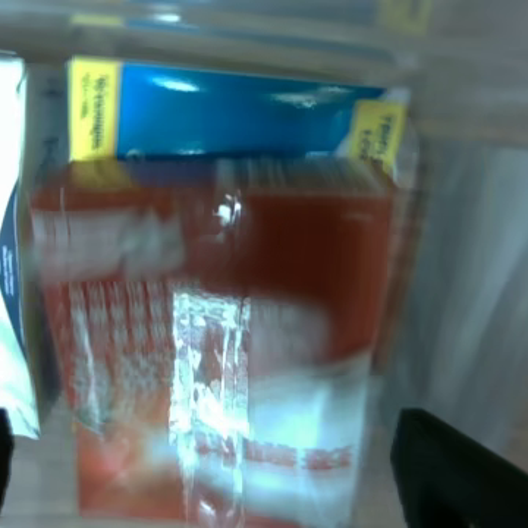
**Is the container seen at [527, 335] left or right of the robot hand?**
right

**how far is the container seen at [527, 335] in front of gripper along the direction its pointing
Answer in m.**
0.063

